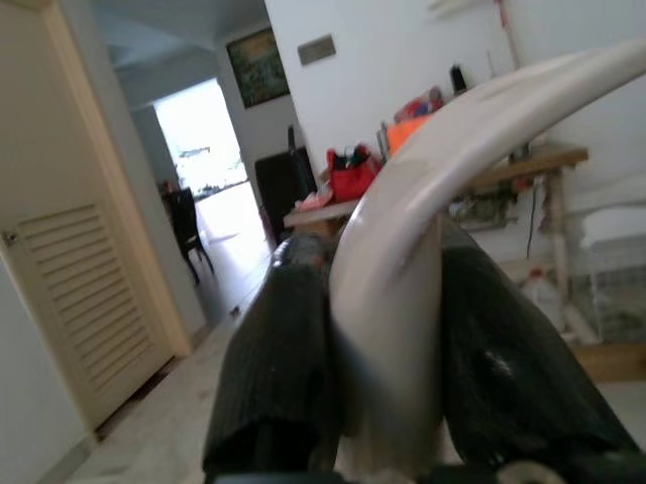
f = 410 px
Q: Could you estimate how far the surface at (595, 451) is from the camera? Tell me briefly.
A: 91 mm.
Q: does the surface at (521, 140) sit closer to the lens than the surface at (378, 370) does
(yes/no)
A: no
Q: Checking: how far is the surface at (392, 300) from my camera right now? Tell me briefly.
A: Depth: 62 mm.
